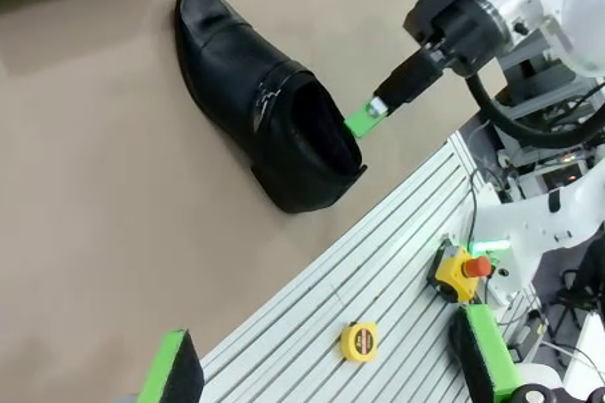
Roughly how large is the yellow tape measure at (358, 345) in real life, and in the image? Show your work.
True span ≈ 6.0 cm
Edge pixels: (358, 322), (358, 362)
Apparent span = 362 - 322 = 40 px
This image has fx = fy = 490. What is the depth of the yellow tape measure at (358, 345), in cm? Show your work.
Depth = focal length * true span / apparent span = 490 * 6.0 / 40 = 73.5 cm
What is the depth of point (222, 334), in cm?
43.7
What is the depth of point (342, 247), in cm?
75.0
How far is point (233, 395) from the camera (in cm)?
57.0
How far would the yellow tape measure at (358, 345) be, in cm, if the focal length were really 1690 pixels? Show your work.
Depth = focal length * true span / apparent span = 1690 * 6.0 / 40 = 253.5 cm
